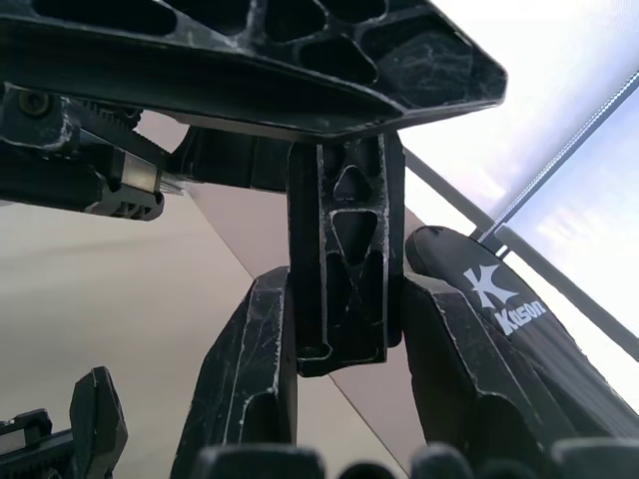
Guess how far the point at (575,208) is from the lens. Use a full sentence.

The distance from the camera to the point at (575,208) is 71.2cm.

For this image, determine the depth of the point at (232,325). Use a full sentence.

The depth of the point at (232,325) is 6.9cm.

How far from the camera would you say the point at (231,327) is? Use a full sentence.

The depth of the point at (231,327) is 6.8cm.

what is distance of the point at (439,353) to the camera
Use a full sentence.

The photo places the point at (439,353) at a depth of 6.8cm.

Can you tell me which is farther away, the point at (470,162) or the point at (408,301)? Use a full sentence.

Between the point at (470,162) and the point at (408,301), the one lying at greater depth is the point at (470,162).

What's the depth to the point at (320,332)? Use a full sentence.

The depth at the point at (320,332) is 8.9cm.

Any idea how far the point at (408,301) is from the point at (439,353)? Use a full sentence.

Measured in 3D, the distance from the point at (408,301) to the point at (439,353) is 1.6cm.

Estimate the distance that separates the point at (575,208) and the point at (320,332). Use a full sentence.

distance from the point at (575,208) to the point at (320,332) is roughly 77.7cm

